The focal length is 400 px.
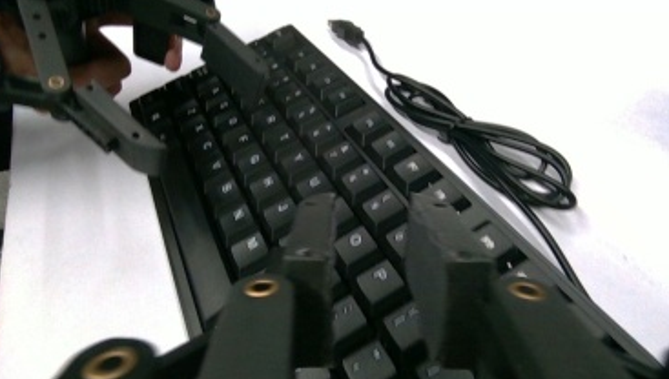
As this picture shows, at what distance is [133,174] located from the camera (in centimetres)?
24.4

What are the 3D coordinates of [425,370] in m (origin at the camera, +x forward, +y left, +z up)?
(0.124, -0.029, -0.057)

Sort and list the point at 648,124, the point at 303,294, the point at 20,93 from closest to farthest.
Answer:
1. the point at 303,294
2. the point at 20,93
3. the point at 648,124

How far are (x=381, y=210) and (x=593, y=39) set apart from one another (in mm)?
193

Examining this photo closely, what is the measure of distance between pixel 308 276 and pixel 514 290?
0.04 metres

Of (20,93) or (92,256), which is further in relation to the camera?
(92,256)

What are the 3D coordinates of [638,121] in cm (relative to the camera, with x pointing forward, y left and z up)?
(19.9, -15.3, 3.4)

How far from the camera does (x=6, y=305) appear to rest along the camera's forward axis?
0.20 metres

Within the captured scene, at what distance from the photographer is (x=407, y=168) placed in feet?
0.58

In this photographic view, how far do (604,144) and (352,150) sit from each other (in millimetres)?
123

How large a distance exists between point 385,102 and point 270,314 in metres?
0.20

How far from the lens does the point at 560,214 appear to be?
6.83 inches

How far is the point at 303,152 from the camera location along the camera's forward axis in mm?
198

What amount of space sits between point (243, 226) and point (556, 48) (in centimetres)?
21.9

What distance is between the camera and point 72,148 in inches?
10.73

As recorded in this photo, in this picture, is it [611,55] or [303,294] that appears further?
[611,55]

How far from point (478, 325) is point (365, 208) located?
0.10 m

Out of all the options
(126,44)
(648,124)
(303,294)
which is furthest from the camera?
(126,44)

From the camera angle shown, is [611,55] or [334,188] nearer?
[334,188]

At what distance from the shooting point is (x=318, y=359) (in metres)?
0.08

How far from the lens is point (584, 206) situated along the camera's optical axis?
0.17 m

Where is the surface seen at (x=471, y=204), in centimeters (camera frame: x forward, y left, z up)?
(16.3, -5.6, -0.6)

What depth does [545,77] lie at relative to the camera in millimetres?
233
